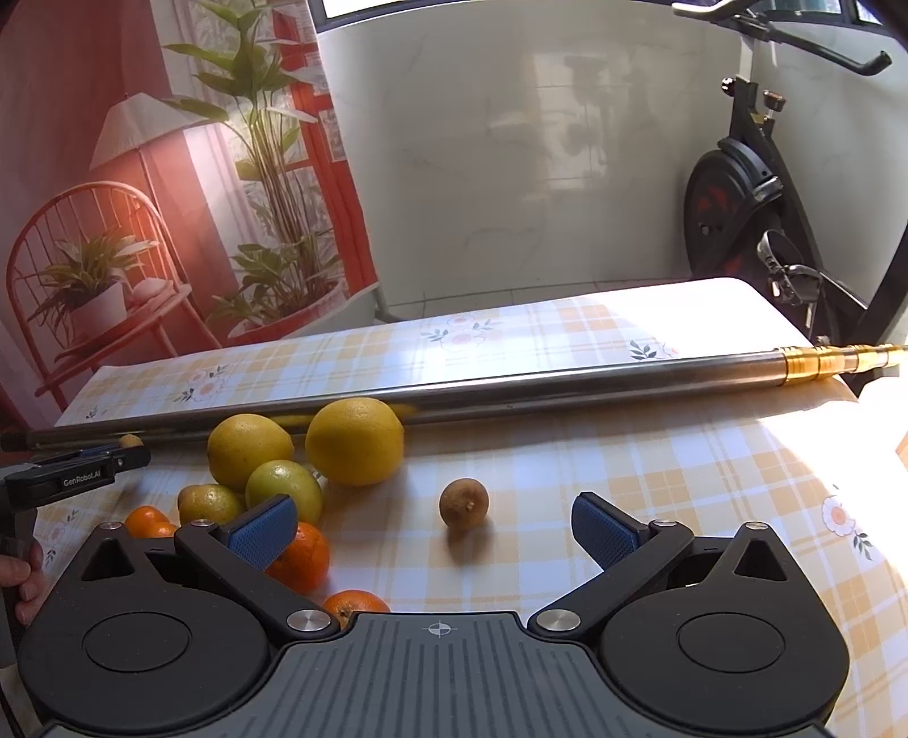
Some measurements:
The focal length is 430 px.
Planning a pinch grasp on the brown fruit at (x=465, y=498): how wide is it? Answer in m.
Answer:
0.027
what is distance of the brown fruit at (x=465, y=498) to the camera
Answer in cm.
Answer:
22.0
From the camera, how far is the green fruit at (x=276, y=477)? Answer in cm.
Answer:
23.0
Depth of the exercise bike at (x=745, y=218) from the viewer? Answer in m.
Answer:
0.718
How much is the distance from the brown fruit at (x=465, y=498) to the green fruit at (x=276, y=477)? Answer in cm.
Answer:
10.8
